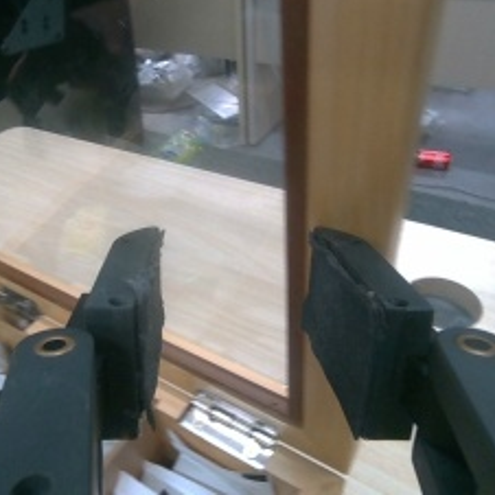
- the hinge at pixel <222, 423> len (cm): 4
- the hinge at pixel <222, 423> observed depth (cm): 19
